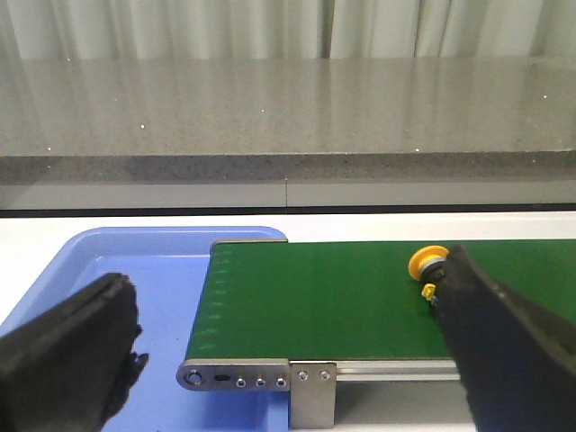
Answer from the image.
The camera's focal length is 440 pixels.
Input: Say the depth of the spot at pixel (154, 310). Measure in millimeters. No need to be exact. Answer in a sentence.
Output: It's roughly 460 mm from the lens.
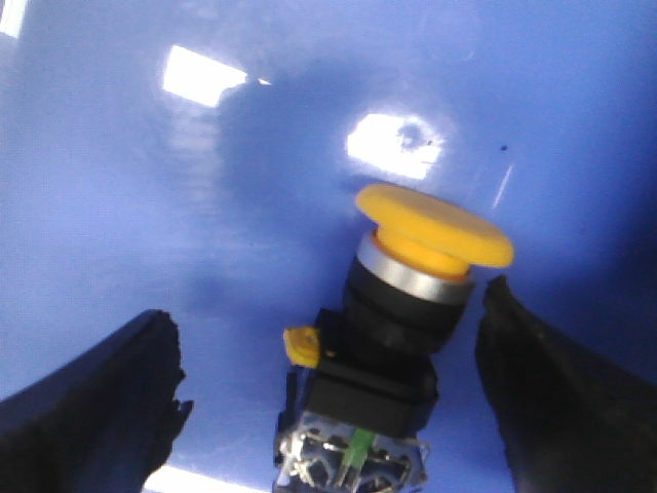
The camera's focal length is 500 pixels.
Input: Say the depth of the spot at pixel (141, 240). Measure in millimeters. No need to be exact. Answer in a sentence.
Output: It's roughly 140 mm from the lens.
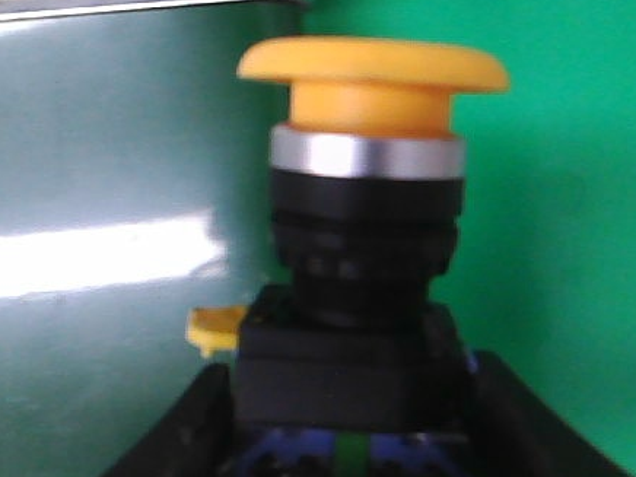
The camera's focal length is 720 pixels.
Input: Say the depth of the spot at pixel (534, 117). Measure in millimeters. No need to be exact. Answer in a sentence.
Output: It's roughly 231 mm from the lens.
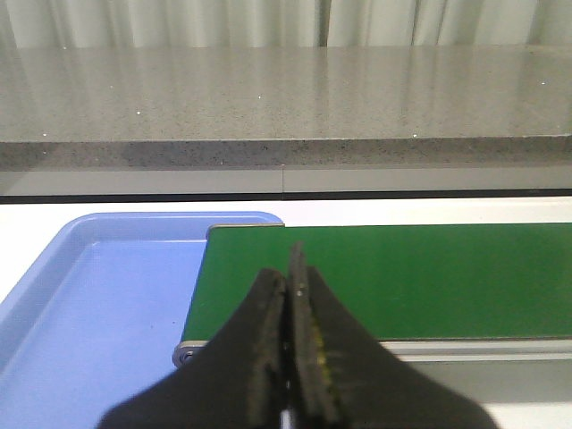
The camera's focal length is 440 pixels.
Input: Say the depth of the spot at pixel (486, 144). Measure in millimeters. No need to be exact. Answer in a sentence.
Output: It's roughly 579 mm from the lens.
